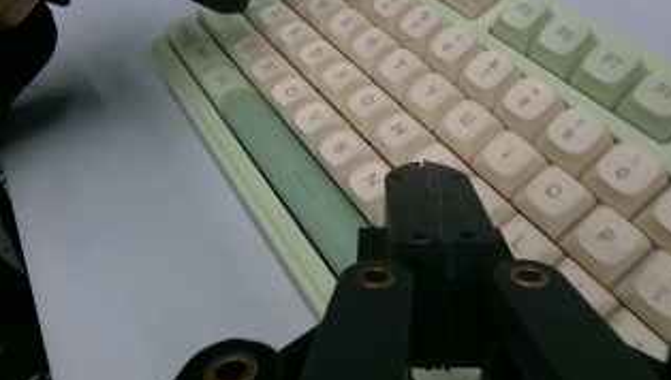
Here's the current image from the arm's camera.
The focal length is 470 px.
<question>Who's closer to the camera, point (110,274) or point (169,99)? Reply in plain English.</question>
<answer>Point (110,274) is closest.</answer>
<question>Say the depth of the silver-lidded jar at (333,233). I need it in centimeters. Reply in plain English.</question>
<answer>I can't see the silver-lidded jar here.</answer>
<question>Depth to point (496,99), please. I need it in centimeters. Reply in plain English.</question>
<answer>That's 15.4 centimeters.</answer>
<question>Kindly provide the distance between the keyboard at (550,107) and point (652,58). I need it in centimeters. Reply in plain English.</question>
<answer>~3.9 centimeters</answer>
